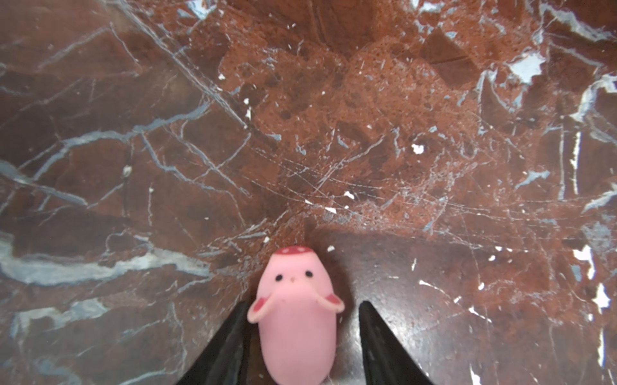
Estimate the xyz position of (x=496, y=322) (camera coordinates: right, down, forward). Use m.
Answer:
(0.097, 0.063, 0.111)

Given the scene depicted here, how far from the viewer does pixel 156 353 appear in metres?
0.095

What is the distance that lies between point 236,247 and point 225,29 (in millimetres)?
98

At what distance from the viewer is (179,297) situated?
0.097 metres

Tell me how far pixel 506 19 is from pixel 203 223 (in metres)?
0.188

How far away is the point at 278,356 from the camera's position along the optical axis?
0.251 ft

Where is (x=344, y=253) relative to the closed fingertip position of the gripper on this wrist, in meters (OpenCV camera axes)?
(0.019, -0.023, 0.011)

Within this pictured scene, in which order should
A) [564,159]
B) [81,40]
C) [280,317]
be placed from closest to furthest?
[280,317], [81,40], [564,159]

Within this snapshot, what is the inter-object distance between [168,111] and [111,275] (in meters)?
0.073

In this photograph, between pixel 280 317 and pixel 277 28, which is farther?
pixel 277 28

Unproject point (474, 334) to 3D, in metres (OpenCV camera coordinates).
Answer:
(0.084, 0.068, 0.109)

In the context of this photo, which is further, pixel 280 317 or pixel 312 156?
pixel 312 156

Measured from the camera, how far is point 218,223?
0.100m

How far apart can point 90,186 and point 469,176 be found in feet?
0.593

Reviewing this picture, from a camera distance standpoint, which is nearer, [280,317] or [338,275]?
[280,317]

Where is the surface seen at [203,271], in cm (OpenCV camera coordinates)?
(-4.7, 3.4, 9.8)

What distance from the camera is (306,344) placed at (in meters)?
0.076

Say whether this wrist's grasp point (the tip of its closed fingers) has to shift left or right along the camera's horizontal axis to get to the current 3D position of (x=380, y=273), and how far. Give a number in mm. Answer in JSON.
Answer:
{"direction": "right", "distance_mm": 36}

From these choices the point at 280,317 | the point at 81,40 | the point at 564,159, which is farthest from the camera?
the point at 564,159

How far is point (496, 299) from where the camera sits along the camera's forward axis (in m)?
0.111

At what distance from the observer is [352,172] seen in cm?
10.7

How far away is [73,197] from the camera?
9.4 centimetres

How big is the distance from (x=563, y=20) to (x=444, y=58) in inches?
3.01

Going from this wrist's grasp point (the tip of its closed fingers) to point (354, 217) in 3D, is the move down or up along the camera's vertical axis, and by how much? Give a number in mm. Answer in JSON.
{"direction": "up", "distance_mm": 39}

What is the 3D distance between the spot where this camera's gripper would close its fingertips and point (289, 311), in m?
0.022

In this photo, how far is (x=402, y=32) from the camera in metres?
0.112
